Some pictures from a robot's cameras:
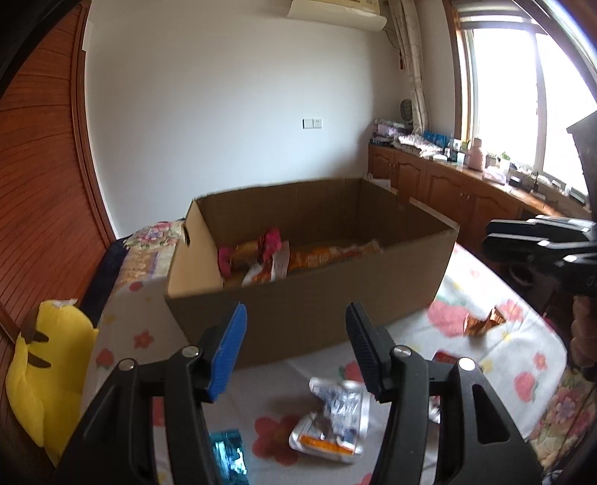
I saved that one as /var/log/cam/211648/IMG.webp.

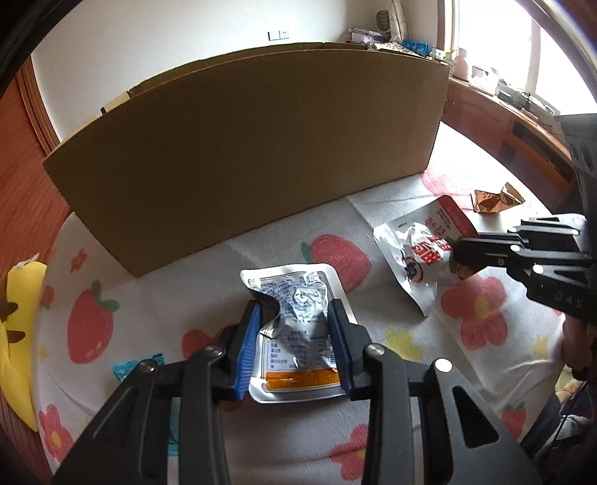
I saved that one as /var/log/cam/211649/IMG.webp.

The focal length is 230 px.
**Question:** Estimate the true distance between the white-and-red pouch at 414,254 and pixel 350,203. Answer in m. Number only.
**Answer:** 0.07

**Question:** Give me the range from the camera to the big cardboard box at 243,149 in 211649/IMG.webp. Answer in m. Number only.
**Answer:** 0.12

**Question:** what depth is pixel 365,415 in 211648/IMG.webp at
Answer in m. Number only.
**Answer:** 0.17

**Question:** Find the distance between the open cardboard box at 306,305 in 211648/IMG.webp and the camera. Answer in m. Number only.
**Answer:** 0.19

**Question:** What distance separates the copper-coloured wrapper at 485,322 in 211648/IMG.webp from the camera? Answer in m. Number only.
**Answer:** 0.22

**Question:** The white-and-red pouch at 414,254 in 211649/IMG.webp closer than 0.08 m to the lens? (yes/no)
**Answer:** no

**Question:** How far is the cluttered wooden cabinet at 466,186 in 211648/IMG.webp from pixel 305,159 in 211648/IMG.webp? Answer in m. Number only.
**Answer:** 1.34

